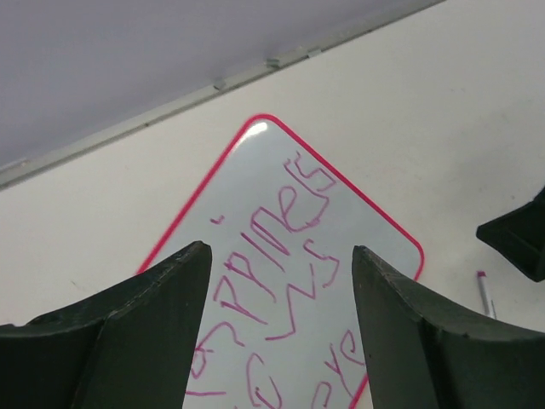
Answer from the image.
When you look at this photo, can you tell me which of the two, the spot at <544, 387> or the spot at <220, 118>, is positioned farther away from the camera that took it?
Of the spot at <544, 387> and the spot at <220, 118>, the more distant from the viewpoint is the spot at <220, 118>.

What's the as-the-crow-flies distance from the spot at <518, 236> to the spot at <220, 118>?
The spot at <220, 118> lies at a distance from the spot at <518, 236> of about 44.6 cm.

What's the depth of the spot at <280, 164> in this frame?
The spot at <280, 164> sits 38.1 cm from the camera.

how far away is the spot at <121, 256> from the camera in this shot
The range from the camera to the spot at <121, 256> is 52.1 cm.

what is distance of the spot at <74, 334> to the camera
Measured from the camera, the spot at <74, 334> is 6.2 cm away.

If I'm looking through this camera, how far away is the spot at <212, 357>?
The distance from the camera to the spot at <212, 357> comes out to 34.5 cm.

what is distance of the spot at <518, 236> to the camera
The scene depth at the spot at <518, 236> is 30.2 cm.

